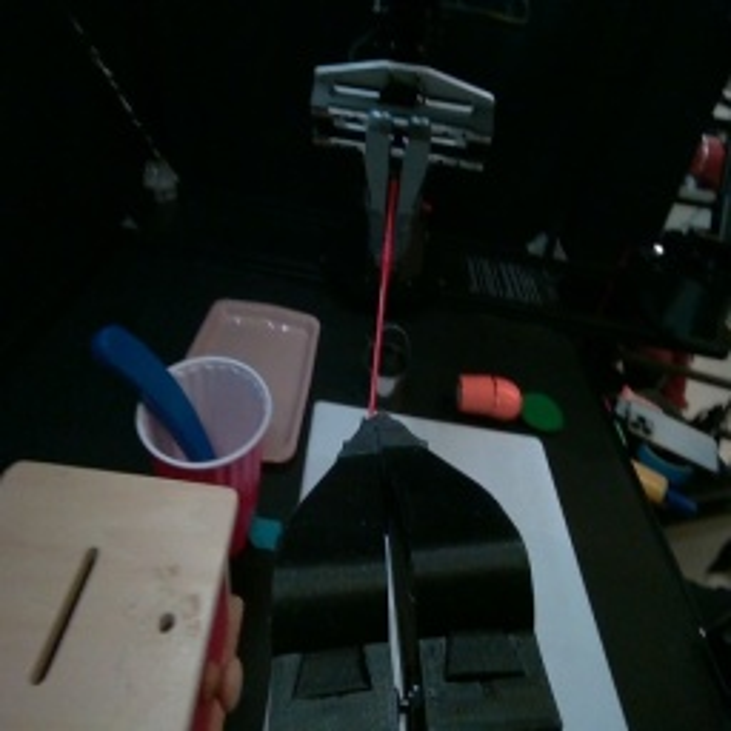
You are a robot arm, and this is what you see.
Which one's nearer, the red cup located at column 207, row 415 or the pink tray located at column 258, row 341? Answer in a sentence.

Depth-wise, of the red cup located at column 207, row 415 and the pink tray located at column 258, row 341, the nearer is the red cup.

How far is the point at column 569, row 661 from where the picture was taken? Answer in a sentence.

From where the picture was taken, the point at column 569, row 661 is about 37.5 centimetres away.

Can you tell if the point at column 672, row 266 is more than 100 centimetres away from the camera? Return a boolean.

False

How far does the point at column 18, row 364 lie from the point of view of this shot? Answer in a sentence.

Seen from the camera, the point at column 18, row 364 lies at a depth of 52.2 centimetres.

